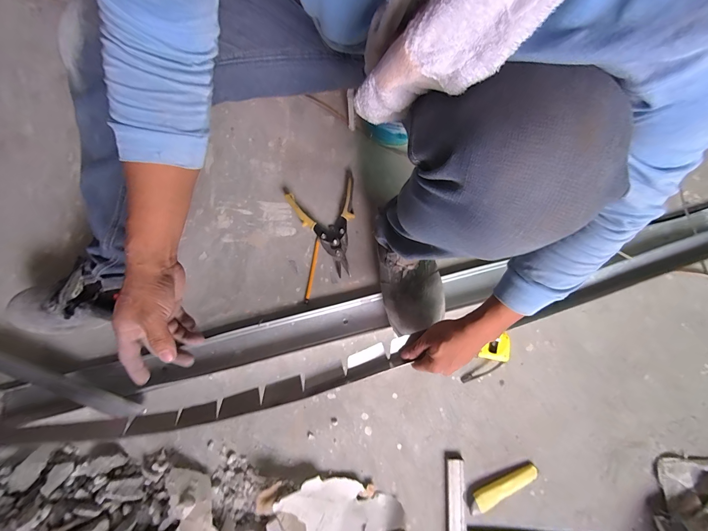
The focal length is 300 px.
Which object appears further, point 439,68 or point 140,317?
point 140,317

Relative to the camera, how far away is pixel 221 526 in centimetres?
57.3

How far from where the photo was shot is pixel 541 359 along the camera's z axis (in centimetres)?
65.9

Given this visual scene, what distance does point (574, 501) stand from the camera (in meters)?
0.605

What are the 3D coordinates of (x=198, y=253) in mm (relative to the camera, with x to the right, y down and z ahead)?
(-359, -28, 692)

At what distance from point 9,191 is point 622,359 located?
145.8 cm

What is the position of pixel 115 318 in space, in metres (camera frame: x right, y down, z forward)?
(-0.289, 0.065, 0.363)

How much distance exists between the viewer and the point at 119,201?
48.4 centimetres

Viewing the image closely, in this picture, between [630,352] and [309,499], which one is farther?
[630,352]

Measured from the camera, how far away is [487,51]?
0.188m

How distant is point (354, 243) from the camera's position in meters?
0.705

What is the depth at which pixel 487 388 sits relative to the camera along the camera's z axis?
2.120 feet

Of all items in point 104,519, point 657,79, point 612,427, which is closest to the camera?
point 657,79

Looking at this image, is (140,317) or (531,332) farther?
(531,332)

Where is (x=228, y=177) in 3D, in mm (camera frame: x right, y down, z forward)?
(-307, -215, 731)

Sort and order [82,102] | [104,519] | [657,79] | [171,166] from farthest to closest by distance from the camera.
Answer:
1. [104,519]
2. [82,102]
3. [171,166]
4. [657,79]

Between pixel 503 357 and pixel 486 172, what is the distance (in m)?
0.549

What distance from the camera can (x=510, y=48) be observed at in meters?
0.183

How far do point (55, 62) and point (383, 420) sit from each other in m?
1.185

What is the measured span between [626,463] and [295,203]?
0.898 meters

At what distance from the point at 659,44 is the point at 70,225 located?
980 mm

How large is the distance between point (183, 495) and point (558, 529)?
734mm

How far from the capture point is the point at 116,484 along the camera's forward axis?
572 millimetres
